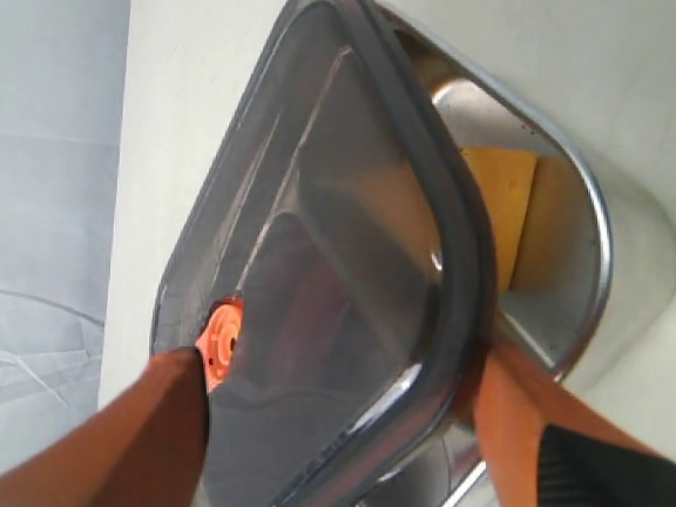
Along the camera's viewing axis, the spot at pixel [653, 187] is 18cm out.
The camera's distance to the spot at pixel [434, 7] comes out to 26cm.
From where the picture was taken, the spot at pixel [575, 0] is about 20cm away.
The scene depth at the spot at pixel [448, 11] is 25cm.
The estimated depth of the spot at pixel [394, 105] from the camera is 14cm.
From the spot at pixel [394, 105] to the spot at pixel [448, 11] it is 13cm.
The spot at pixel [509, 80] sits 22cm from the camera.
